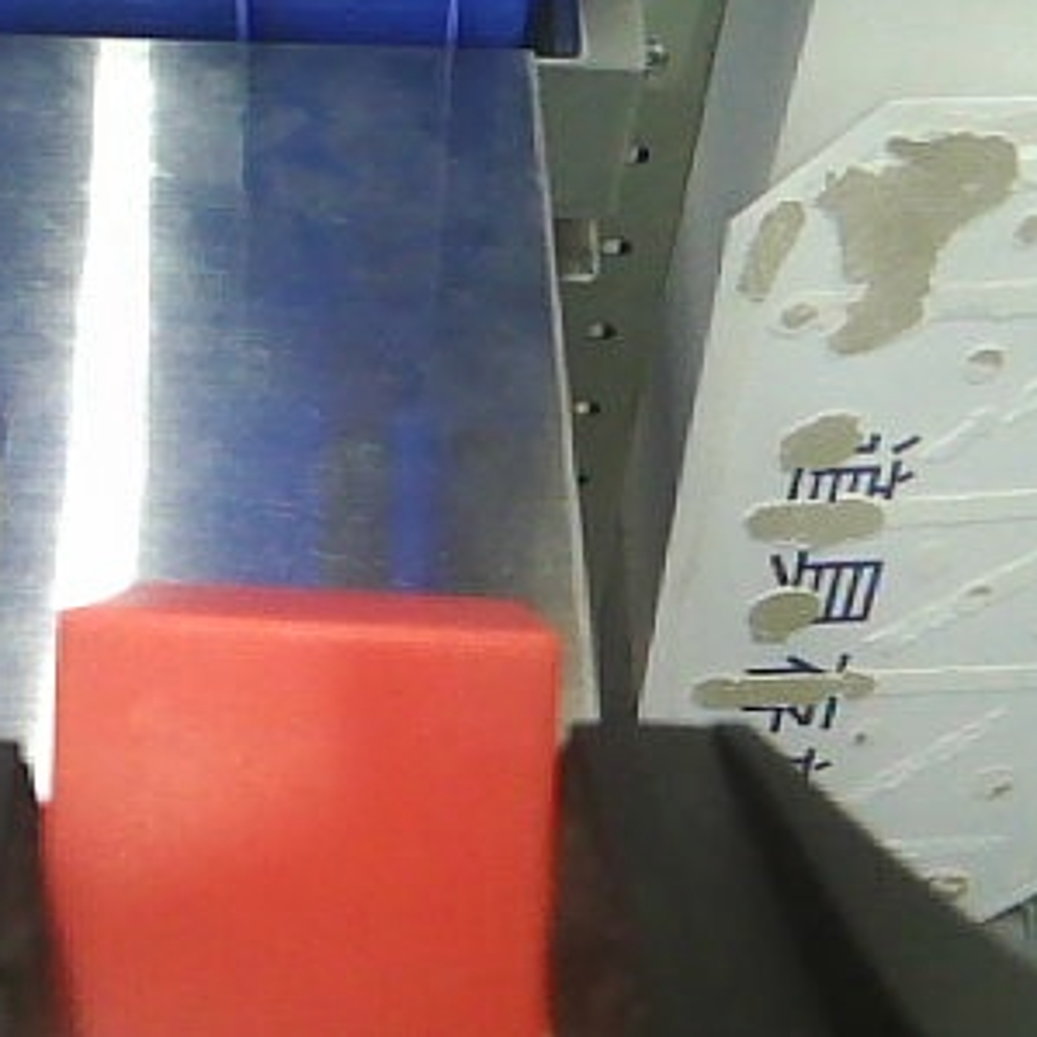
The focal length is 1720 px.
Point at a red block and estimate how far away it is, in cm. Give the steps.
Position in the image: (303, 778)
Edges: (45, 861), (548, 879)
Apparent size = √((548 − 45)² + (879 − 861)²) = 503 px
True size ≈ 3.2 cm
Distance = focal length × true size ÷ apparent size = 1720 × 3.2 ÷ 503 = 10.9 cm
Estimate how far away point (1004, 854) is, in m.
1.168
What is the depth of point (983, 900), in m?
1.208
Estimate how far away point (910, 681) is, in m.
1.044
